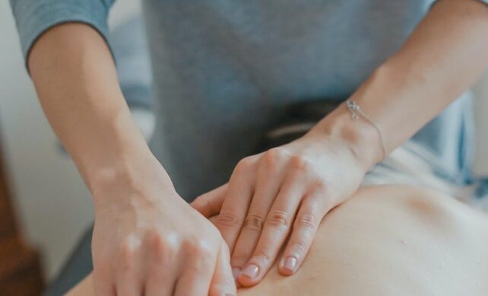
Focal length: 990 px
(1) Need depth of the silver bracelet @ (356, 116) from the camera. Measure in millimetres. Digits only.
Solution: 817
